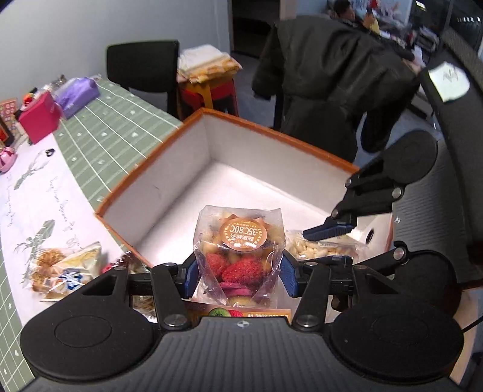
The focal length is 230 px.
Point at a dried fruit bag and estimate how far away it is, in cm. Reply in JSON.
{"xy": [240, 256], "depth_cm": 12.9}
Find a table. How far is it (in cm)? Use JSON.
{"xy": [121, 133], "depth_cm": 46.5}
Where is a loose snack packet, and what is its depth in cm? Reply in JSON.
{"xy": [65, 268], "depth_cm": 22.8}
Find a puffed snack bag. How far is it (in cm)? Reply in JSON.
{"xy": [320, 249], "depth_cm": 18.5}
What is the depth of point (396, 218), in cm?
10.7
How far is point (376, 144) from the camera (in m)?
0.733
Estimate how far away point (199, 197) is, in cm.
35.4
